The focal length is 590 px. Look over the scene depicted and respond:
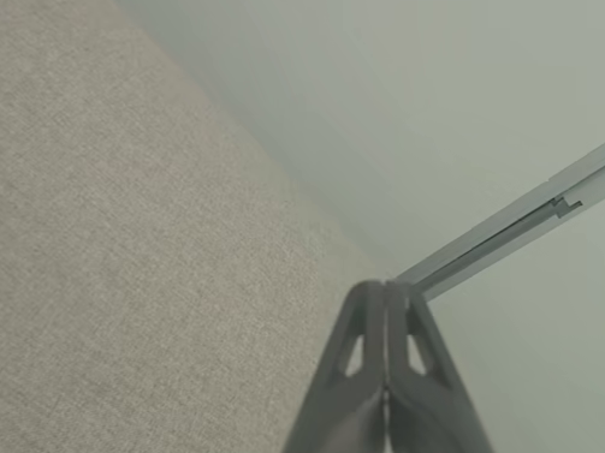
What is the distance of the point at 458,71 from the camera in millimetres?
655

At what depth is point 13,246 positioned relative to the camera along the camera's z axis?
0.224 metres

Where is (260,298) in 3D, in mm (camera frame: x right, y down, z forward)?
(-21, 37, 310)

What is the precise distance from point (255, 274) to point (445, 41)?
1.417ft

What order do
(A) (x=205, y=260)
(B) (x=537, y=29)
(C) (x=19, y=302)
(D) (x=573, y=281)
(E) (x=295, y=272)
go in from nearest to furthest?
(C) (x=19, y=302) → (A) (x=205, y=260) → (E) (x=295, y=272) → (B) (x=537, y=29) → (D) (x=573, y=281)

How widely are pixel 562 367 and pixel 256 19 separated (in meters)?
0.669

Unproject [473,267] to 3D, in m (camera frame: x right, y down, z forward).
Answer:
(0.235, 0.059, 0.807)

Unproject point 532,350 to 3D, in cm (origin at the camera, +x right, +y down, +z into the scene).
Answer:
(34.7, 19.1, 87.2)

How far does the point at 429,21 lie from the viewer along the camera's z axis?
0.630m

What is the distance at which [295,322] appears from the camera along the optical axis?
32.2 cm

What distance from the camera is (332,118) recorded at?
70.7 cm

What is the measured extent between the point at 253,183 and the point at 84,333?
6.96 inches

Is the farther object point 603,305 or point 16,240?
point 603,305

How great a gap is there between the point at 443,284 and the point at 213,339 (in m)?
0.605

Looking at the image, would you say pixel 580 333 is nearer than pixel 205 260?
No

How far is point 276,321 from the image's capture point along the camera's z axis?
308 millimetres

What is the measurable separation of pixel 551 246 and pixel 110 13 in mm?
626

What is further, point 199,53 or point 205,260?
point 199,53

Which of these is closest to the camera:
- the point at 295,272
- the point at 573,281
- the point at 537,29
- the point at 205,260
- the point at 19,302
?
the point at 19,302

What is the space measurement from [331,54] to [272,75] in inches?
2.84

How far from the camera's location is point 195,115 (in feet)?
1.258

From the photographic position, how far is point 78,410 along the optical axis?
0.680ft

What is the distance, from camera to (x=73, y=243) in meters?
0.244
